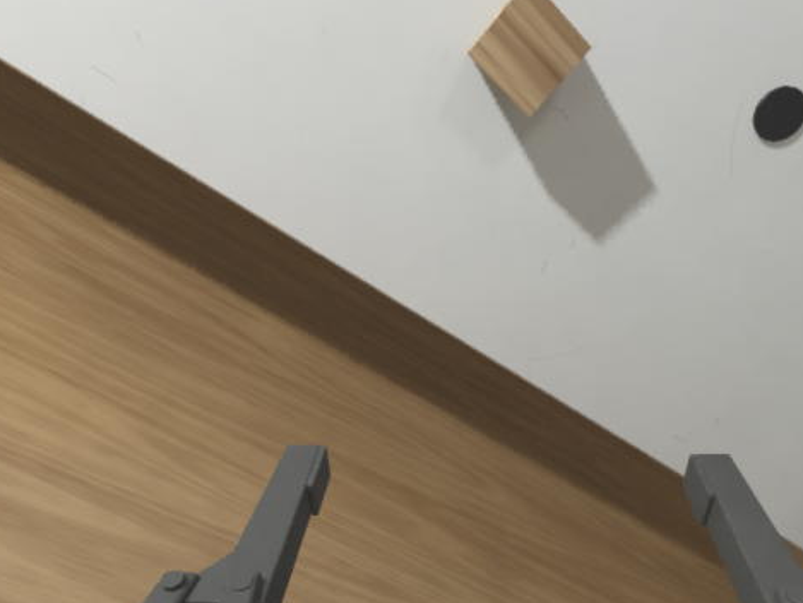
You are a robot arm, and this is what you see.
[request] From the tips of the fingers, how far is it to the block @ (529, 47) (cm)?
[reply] 15.8 cm.
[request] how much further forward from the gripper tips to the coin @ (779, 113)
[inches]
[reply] Approx. 6.1 in.
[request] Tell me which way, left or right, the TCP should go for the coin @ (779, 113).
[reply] That's right.
